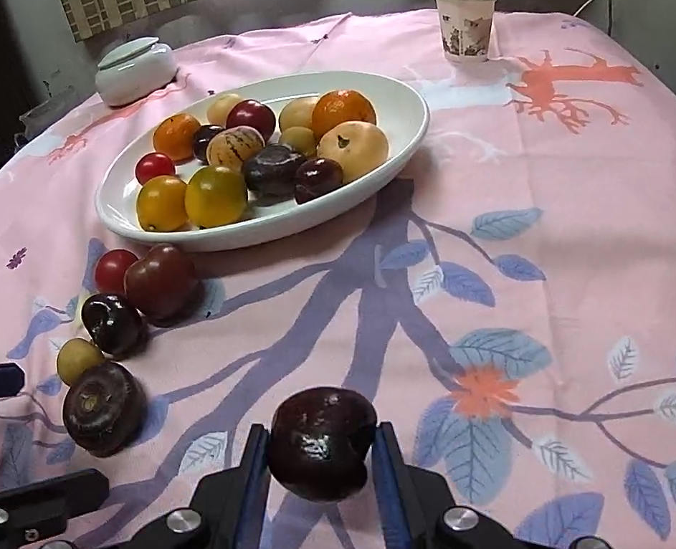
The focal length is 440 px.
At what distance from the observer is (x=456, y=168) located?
0.284 meters

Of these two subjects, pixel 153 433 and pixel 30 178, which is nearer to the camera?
pixel 153 433

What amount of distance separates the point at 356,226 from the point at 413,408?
0.403 ft

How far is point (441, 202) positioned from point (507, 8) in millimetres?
1061

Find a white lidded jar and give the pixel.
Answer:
(135, 71)

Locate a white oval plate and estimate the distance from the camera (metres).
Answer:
(402, 158), 0.247 metres

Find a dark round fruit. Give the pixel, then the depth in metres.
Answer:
[103,406], 0.170 metres

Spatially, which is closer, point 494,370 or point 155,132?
point 494,370

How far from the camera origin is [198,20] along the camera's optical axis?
117.2 cm

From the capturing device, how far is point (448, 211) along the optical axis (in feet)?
0.825

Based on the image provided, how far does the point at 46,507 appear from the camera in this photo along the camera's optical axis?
10.5cm

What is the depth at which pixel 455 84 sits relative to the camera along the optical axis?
40.0 cm

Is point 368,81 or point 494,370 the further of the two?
point 368,81

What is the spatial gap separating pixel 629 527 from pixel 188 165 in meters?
0.380

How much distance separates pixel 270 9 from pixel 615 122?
1137 mm

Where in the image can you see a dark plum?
(323,444)

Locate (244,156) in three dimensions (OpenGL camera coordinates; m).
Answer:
(-0.064, 0.083, -0.295)

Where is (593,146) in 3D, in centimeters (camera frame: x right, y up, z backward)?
(18.6, 9.8, -27.4)

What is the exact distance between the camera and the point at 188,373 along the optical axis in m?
0.199

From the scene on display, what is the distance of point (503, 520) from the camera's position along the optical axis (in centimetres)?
12.2

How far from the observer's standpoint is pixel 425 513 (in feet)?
0.250

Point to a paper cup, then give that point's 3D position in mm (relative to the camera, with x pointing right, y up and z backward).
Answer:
[464,26], at (141, 281, -424)
